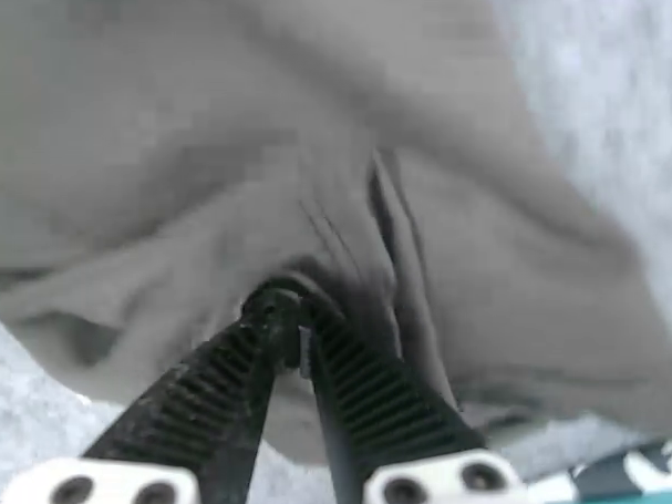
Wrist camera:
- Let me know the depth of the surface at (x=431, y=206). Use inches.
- 5 inches
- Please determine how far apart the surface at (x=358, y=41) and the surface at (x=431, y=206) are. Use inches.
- 2 inches
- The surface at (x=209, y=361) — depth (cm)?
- 10 centimeters
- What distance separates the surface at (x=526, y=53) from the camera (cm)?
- 12 centimeters
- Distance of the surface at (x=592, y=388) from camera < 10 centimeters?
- No
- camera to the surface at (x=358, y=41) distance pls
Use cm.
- 11 centimeters
